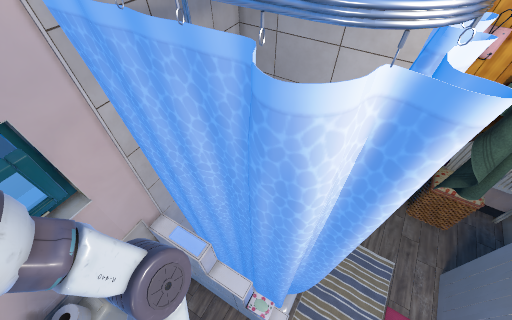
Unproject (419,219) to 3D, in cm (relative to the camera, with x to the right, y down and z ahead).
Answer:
(160.5, 58.4, 230.2)

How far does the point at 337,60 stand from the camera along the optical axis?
1.159 meters

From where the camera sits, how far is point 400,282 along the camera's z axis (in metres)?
1.950

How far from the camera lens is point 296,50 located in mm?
1233

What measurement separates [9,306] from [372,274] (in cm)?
223.0

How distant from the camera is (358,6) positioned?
24.8 cm

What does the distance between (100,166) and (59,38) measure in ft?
1.477

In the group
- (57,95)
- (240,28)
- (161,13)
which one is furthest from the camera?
(240,28)

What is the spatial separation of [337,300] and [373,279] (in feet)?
1.208

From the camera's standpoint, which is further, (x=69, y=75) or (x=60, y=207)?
(x=60, y=207)

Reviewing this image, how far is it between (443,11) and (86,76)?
34.61 inches

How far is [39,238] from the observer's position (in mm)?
272

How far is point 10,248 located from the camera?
231 millimetres

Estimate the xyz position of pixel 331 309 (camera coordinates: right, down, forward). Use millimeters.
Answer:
(587, 1161, 1822)

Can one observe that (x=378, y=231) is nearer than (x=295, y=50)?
No

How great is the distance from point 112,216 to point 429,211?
2.528 metres

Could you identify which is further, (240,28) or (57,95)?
(240,28)

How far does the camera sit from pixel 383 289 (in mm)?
1908

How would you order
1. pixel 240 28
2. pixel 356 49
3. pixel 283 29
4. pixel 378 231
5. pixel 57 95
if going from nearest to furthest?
pixel 57 95, pixel 356 49, pixel 283 29, pixel 240 28, pixel 378 231

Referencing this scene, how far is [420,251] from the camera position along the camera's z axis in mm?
2115

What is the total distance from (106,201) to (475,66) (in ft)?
5.521

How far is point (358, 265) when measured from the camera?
79.97 inches

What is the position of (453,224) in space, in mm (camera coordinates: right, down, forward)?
(1798, 587, 2135)
